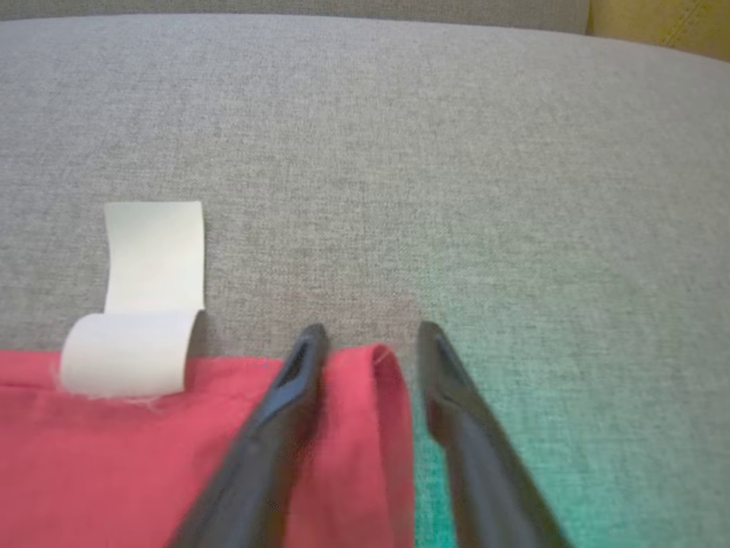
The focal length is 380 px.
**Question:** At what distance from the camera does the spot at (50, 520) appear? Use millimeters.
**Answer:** 73 millimeters

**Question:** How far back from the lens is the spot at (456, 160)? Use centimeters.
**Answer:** 13.5 centimeters

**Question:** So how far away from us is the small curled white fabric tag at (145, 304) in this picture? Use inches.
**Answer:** 3.9 inches

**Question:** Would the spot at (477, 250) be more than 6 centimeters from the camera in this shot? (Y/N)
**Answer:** Y

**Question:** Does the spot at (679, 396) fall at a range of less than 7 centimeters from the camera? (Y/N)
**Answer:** N

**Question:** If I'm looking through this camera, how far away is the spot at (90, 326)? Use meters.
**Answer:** 0.091 meters

